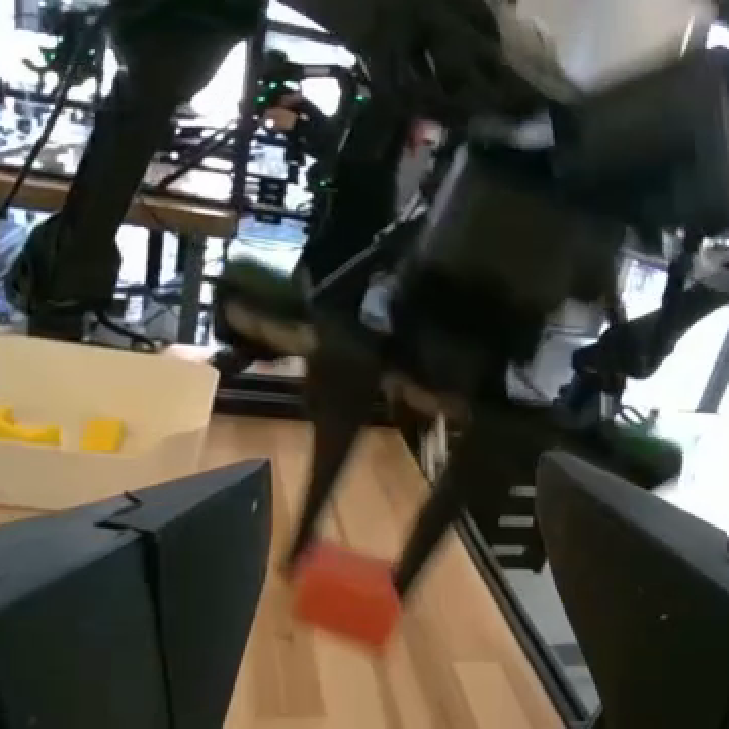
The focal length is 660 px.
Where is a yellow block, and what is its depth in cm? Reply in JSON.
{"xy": [102, 434], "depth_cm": 56.5}
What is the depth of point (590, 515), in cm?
8.7
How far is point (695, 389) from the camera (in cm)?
366.4
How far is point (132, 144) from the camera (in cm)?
52.4
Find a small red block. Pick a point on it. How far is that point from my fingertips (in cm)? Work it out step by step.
Where the fingertips would meet: at (405, 485), depth ≈ 11.0 cm
Small red block: at (345, 594), depth ≈ 20.2 cm
Forward = object depth - fingertip depth = 20.2 - 11.0 = 9.2 cm
Right of the fingertips ≈ -1.0 cm
Down from the fingertips ≈ 5.0 cm
Straight-line distance = √(forward² + right² + down²) = √(9.2² + (-1.0)² + 5.0²) = 10.5 cm
